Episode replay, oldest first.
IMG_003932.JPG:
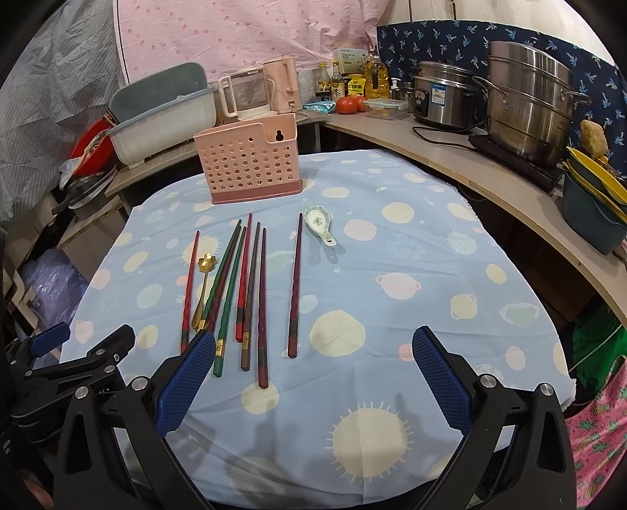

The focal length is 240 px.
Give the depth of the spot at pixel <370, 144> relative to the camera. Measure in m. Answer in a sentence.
The distance from the camera to the spot at pixel <370, 144> is 0.653m.
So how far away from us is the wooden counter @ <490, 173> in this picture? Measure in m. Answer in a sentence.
In this image, the depth of the wooden counter @ <490, 173> is roughly 0.427m.
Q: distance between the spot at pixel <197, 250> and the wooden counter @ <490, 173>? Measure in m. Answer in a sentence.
The 3D distance between the spot at pixel <197, 250> and the wooden counter @ <490, 173> comes to 0.622m.
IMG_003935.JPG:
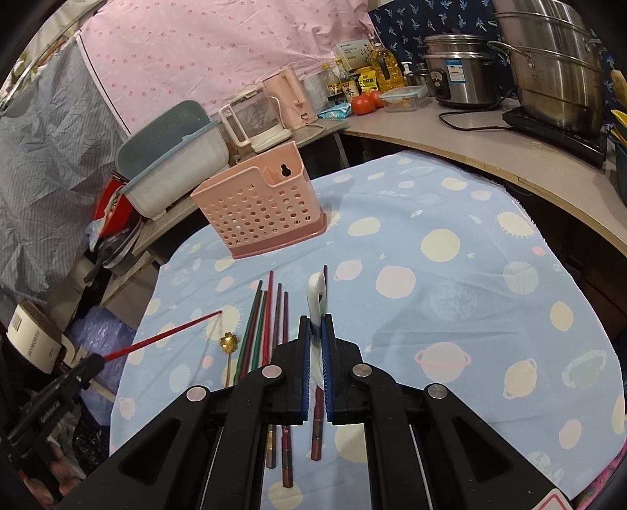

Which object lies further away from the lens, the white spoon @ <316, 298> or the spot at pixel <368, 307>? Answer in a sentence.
For the white spoon @ <316, 298> versus the spot at pixel <368, 307>, the deeper object is the spot at pixel <368, 307>.
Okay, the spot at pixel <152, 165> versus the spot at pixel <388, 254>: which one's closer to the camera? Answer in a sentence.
Comparing the spot at pixel <152, 165> with the spot at pixel <388, 254>, the nearer to the camera is the spot at pixel <388, 254>.
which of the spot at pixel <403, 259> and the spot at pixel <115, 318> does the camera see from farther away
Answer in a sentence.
Between the spot at pixel <403, 259> and the spot at pixel <115, 318>, the greater distance from the camera belongs to the spot at pixel <115, 318>.
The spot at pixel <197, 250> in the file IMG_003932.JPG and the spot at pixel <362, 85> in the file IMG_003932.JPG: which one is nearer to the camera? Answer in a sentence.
Of the two, the spot at pixel <197, 250> in the file IMG_003932.JPG and the spot at pixel <362, 85> in the file IMG_003932.JPG, the one nearest the camera is the spot at pixel <197, 250> in the file IMG_003932.JPG.
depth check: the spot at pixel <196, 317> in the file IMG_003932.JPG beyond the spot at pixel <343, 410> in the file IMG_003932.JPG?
Yes.
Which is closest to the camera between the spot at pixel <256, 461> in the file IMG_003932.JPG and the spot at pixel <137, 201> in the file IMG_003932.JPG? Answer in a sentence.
Of the two, the spot at pixel <256, 461> in the file IMG_003932.JPG and the spot at pixel <137, 201> in the file IMG_003932.JPG, the one nearest the camera is the spot at pixel <256, 461> in the file IMG_003932.JPG.
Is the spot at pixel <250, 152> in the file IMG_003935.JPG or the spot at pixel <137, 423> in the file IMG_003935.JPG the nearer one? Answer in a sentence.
Out of the spot at pixel <250, 152> in the file IMG_003935.JPG and the spot at pixel <137, 423> in the file IMG_003935.JPG, closest to the camera is the spot at pixel <137, 423> in the file IMG_003935.JPG.
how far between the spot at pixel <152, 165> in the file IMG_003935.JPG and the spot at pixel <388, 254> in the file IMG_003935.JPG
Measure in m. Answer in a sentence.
The estimated distance from the spot at pixel <388, 254> in the file IMG_003935.JPG to the spot at pixel <152, 165> in the file IMG_003935.JPG is 0.719m.
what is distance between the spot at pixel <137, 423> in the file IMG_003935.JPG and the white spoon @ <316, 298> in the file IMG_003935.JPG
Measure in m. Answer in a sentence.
The actual distance between the spot at pixel <137, 423> in the file IMG_003935.JPG and the white spoon @ <316, 298> in the file IMG_003935.JPG is close to 0.370m.
